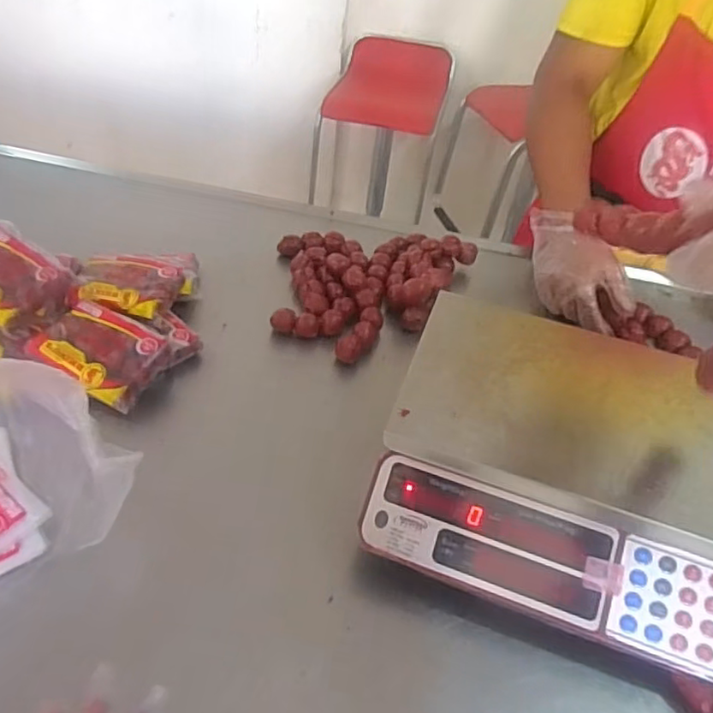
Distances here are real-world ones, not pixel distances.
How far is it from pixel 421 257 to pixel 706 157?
0.43 meters

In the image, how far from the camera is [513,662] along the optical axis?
537 mm

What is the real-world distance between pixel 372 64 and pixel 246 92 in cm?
75.0

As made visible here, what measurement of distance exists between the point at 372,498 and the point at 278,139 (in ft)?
6.79

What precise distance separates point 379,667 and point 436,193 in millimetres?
1813

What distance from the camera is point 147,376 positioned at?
0.69 m

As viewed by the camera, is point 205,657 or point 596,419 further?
point 596,419

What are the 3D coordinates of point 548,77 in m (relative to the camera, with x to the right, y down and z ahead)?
(0.310, -0.454, 0.966)

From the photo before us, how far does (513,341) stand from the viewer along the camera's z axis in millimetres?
689

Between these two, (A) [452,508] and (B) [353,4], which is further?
(B) [353,4]

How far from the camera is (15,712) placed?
1.534ft

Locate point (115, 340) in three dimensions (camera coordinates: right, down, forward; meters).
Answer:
(-0.281, -0.020, 0.693)

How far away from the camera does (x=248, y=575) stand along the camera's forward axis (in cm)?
57.4

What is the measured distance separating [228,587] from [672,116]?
87.5 centimetres

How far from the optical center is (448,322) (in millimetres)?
695

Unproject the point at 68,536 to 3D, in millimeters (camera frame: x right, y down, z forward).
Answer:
(-260, 161, 546)

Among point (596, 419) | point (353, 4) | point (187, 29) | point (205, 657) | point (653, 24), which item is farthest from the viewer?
point (187, 29)

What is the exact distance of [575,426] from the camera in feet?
1.96

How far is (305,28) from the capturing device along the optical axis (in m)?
2.05

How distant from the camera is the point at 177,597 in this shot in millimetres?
555

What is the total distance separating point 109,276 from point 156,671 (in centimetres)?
46.5

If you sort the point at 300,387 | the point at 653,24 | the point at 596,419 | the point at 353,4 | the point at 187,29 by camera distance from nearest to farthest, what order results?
the point at 596,419, the point at 300,387, the point at 653,24, the point at 353,4, the point at 187,29

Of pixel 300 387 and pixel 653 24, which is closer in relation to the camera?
pixel 300 387
